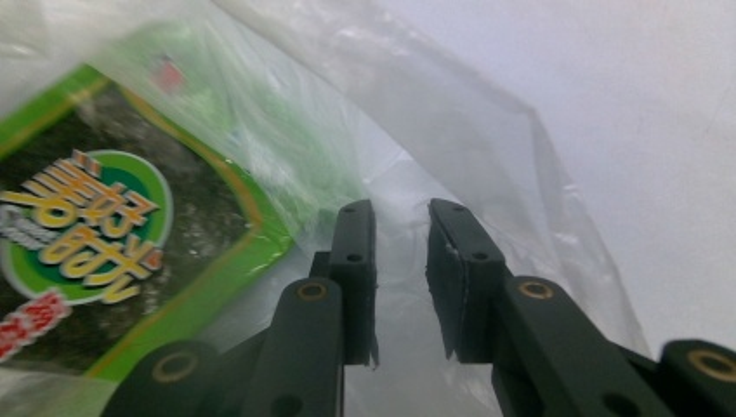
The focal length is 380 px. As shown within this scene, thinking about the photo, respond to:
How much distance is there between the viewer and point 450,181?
13.0 centimetres

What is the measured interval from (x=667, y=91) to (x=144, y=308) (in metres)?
0.199

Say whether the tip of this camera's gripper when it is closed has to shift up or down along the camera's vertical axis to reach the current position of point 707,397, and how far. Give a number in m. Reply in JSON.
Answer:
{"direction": "down", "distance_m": 0.019}

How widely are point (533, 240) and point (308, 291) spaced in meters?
0.083

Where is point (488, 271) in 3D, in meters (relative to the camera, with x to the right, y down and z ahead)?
(0.023, 0.012, 0.073)

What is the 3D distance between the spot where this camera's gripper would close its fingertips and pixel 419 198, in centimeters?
2.0

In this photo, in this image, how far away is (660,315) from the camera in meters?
0.129

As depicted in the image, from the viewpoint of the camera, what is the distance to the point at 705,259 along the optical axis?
0.131 meters

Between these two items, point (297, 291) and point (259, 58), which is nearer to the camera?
point (297, 291)

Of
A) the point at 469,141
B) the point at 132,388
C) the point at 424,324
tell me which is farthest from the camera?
the point at 469,141

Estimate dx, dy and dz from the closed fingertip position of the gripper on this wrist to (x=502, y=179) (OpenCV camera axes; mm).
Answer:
(37, -16, 16)

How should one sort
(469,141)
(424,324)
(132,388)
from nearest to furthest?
(132,388)
(424,324)
(469,141)

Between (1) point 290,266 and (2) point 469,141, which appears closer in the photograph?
(1) point 290,266

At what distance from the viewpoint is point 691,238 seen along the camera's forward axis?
13.2cm

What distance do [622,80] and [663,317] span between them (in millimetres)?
89

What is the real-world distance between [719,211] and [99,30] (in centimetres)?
24.8

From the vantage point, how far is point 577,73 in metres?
0.148

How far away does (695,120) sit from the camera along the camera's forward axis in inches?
5.53

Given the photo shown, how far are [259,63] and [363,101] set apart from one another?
1.78 inches

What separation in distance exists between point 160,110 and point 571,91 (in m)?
0.148

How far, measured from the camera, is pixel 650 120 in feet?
0.462

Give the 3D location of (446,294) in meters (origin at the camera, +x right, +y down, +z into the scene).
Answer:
(0.017, 0.019, 0.082)

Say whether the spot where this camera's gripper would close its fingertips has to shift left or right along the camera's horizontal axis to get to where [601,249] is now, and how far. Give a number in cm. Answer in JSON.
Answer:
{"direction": "right", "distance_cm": 6.8}

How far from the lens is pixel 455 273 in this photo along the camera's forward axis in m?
0.077

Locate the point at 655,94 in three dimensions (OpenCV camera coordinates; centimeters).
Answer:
(11.1, -4.4, 14.4)

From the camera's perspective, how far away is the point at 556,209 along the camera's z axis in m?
0.124

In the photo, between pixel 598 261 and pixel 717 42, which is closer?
pixel 598 261
